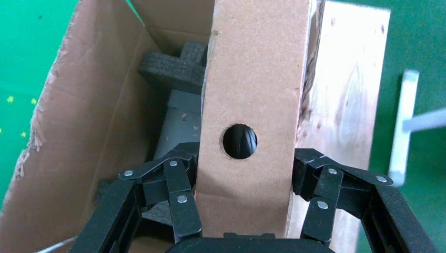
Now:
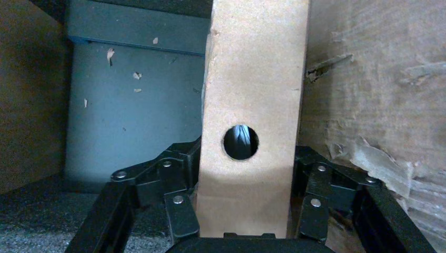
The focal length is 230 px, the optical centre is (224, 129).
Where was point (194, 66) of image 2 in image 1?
hidden
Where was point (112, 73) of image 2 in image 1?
[182, 122]
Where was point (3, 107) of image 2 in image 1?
[135, 132]
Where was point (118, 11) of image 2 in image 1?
[191, 95]
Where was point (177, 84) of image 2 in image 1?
hidden
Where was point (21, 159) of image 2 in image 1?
[133, 157]
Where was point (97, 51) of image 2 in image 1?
[177, 111]
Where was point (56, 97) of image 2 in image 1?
[153, 130]
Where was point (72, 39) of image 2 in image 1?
[168, 104]
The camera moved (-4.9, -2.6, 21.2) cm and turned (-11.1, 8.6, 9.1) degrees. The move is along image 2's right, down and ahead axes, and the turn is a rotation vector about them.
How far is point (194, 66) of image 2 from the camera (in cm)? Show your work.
Match in image 1: hidden, so can't triangulate
Depth by eye ≈ 24.5 cm
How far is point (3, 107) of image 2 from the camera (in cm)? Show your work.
Match in image 1: (135, 132)
Lens distortion: small
Corrected for the turn = (135, 132) rotated by (11.1, -8.6, -9.1) degrees = (89, 104)
Disparity in x = 89 − 3 = 86 px
Pixels from centre = 89 − 224 = -135 px
Depth = (focal length × move right − pixels from centre × move ahead) ÷ disparity = (230 × (-4.9) − (-135) × 21.2) ÷ 86 = (-1127 − (-2862)) ÷ 86 = 1735 ÷ 86 = 20.2 cm
